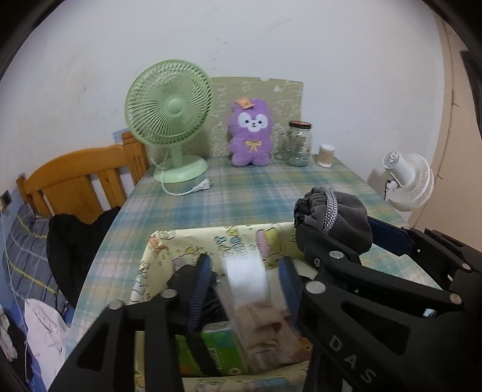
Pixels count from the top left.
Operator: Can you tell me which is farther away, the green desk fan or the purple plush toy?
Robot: purple plush toy
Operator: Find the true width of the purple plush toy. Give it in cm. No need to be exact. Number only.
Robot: 12
